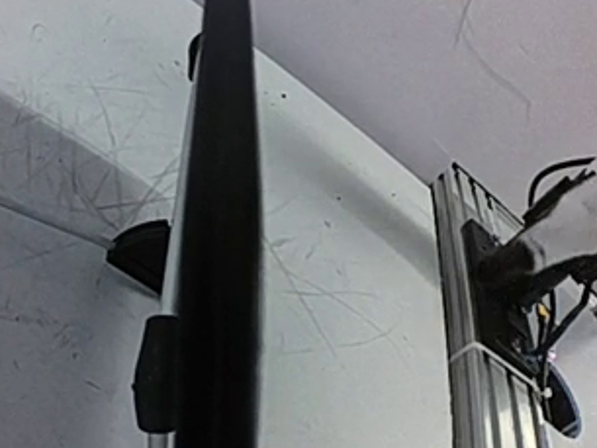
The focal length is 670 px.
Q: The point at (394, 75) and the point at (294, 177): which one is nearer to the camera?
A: point at (294, 177)
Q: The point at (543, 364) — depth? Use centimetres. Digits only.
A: 56.6
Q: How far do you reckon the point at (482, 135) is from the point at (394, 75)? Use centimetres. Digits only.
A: 12.5
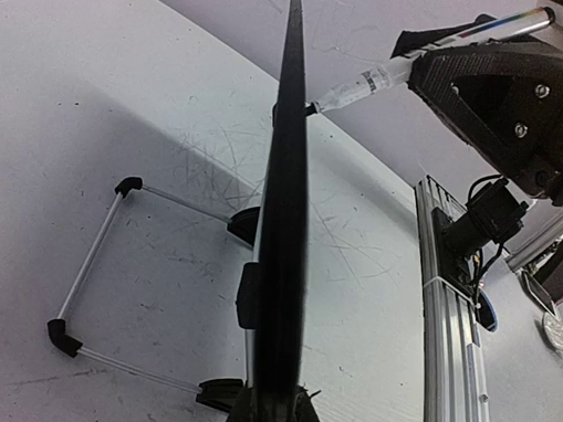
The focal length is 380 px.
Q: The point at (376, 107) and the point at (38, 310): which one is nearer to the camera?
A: point at (38, 310)
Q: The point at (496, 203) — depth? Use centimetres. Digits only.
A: 49.8
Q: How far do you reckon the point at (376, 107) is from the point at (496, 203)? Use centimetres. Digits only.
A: 29.5
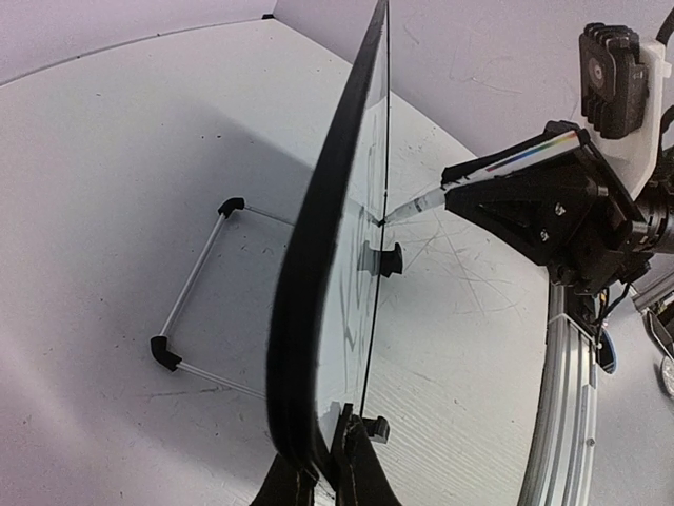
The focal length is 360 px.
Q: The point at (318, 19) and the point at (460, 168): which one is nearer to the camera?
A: point at (460, 168)
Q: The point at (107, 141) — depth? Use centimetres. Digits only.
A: 29.8
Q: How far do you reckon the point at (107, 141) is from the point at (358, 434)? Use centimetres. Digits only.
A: 34.7
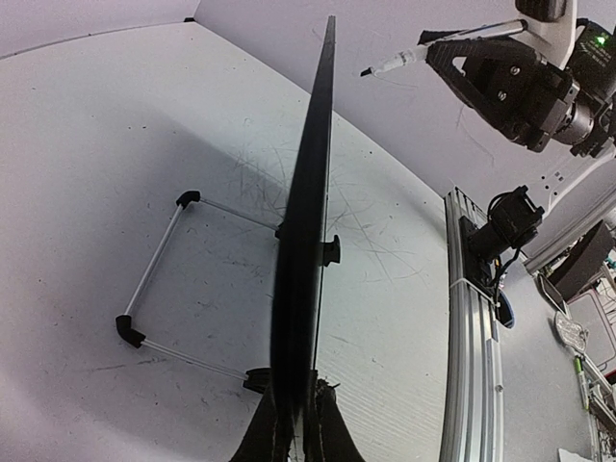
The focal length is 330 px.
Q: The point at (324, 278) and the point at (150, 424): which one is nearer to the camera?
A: point at (150, 424)
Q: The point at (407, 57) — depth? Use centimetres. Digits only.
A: 17.9
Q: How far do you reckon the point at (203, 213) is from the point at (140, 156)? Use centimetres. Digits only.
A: 9.6
